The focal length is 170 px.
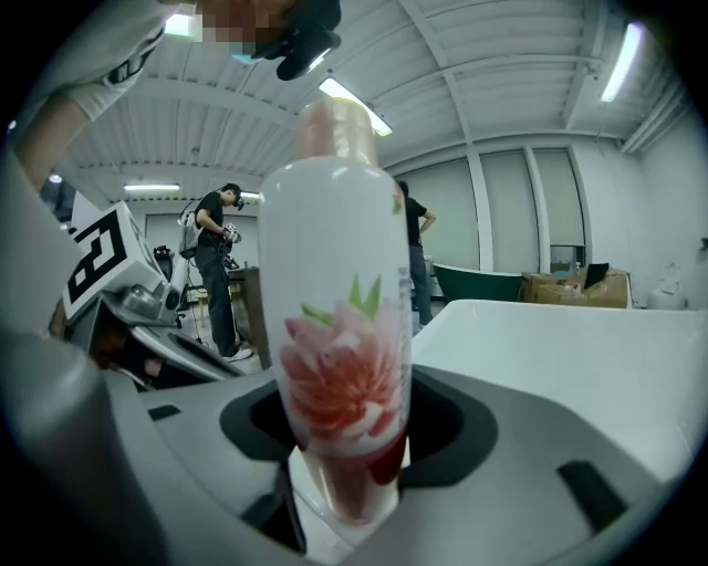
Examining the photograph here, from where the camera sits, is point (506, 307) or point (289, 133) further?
point (289, 133)

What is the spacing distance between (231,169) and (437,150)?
416.8 centimetres

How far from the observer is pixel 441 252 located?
291.3cm

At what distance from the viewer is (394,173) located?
10.542 feet

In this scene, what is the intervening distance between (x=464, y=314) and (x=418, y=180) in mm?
3418

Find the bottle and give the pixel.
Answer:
(339, 322)

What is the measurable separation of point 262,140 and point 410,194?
9.650 feet

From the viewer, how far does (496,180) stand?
2.078 m

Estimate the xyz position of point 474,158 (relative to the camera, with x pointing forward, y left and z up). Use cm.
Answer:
(215.9, -205.3, 216.5)

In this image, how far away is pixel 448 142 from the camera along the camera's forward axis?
7.199 feet

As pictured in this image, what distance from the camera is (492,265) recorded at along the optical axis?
228.9cm

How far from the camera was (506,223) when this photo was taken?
211.5 cm

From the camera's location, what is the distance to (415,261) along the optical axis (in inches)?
59.38

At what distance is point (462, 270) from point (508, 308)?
5.854 feet

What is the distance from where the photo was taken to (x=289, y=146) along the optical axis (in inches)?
94.46

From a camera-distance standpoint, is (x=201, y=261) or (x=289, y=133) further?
(x=289, y=133)

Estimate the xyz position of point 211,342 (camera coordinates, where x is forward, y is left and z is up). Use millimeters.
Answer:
(1627, 1784, -738)
